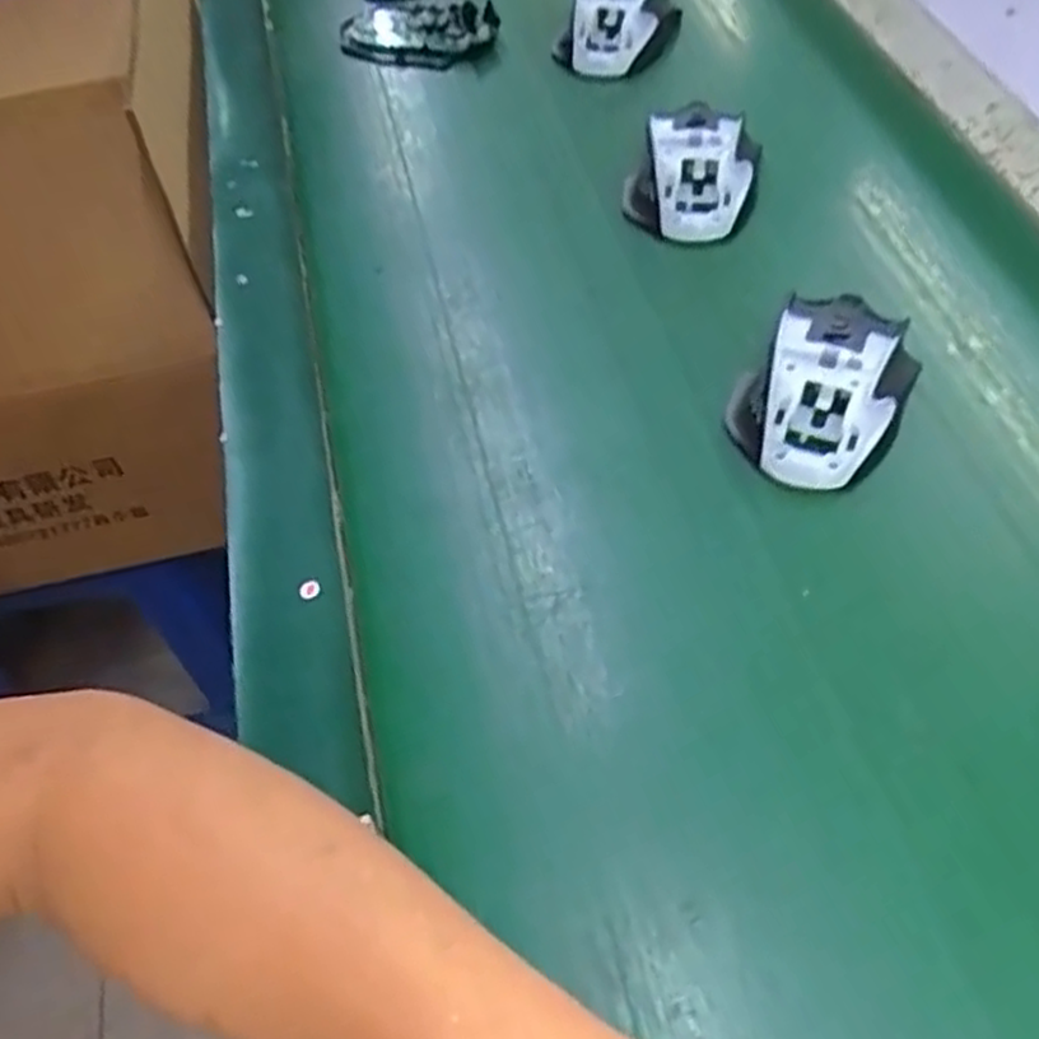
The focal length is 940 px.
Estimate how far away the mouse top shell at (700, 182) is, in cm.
54.3
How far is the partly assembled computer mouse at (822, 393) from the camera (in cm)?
43.8
